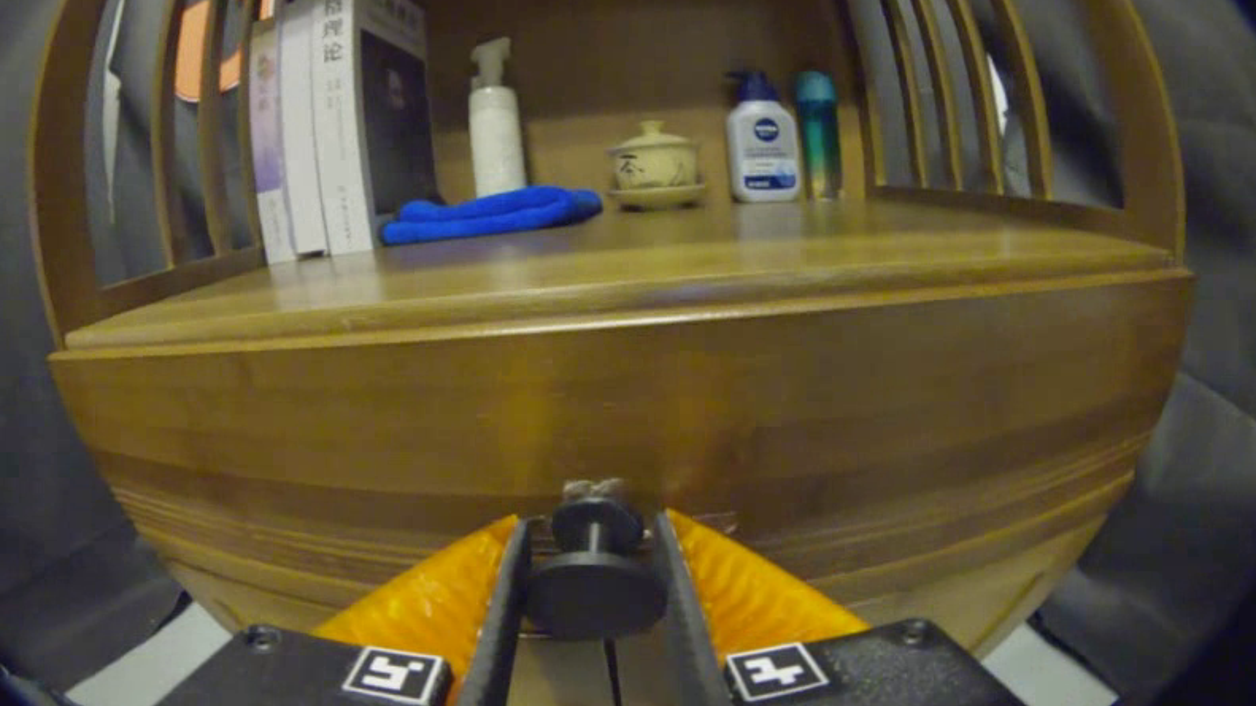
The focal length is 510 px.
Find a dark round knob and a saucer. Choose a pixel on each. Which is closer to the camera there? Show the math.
Dark round knob: at (596, 575), depth ≈ 11.2 cm
Saucer: at (658, 197), depth ≈ 38.9 cm
Comparison: 11.2 < 38.9
Closer: dark round knob
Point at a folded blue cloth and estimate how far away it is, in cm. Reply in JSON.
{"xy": [491, 213], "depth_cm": 33.9}
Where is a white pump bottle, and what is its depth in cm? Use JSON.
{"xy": [496, 130], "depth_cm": 40.7}
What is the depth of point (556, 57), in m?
0.424
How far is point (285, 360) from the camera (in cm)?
13.6
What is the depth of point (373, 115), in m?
0.332
